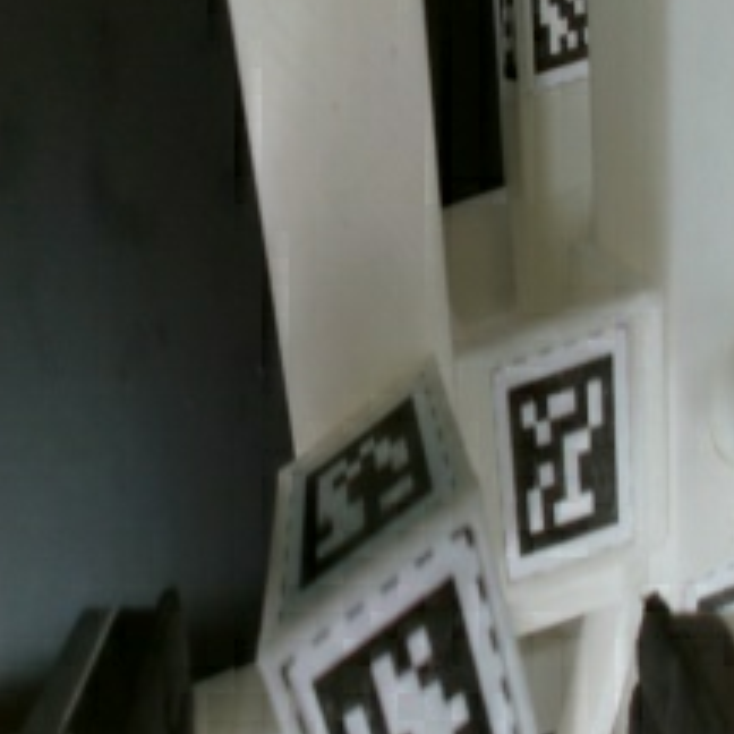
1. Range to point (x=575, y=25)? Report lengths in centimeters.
16.3
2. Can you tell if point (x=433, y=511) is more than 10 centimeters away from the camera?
no
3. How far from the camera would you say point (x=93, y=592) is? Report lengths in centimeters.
20.7
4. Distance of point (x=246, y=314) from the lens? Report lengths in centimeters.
19.3
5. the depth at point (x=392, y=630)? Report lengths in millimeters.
72
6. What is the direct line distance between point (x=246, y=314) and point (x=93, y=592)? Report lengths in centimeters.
8.6
